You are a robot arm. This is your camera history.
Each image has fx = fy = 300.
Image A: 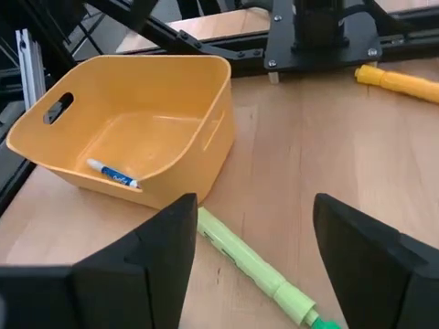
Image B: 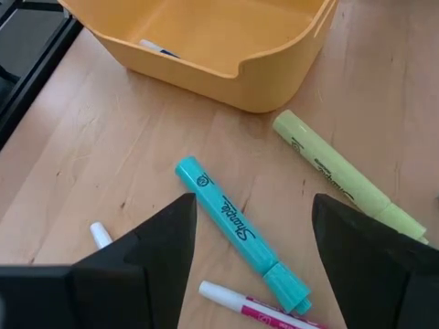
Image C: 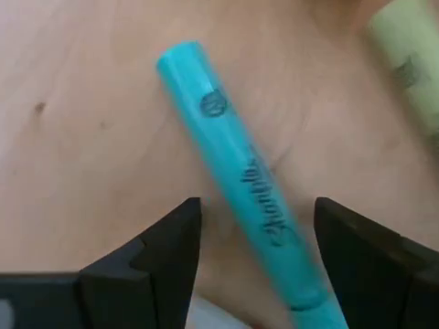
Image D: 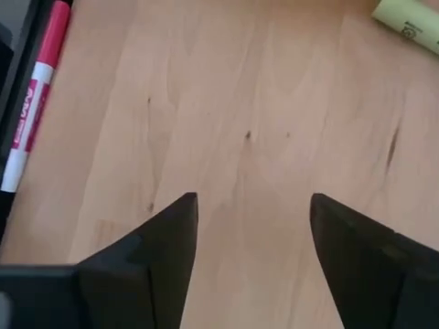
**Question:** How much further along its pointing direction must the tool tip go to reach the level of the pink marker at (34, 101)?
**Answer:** 10.6 centimeters.

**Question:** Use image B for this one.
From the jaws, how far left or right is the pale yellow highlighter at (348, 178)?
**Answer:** Right by 6.9 centimeters.

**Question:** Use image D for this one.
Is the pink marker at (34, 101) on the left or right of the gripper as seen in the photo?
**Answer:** Left.

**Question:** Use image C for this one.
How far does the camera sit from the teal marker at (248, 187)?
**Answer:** 9.4 centimeters.

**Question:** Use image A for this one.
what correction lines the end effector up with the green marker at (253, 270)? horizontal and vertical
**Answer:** Right by 1.0 centimeters and down by 8.9 centimeters.

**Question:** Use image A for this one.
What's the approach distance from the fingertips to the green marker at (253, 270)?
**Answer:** 7.6 centimeters.

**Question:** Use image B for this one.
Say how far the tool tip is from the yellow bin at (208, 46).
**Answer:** 21.5 centimeters.

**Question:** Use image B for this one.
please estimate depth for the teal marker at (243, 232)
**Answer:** 18.4 centimeters.

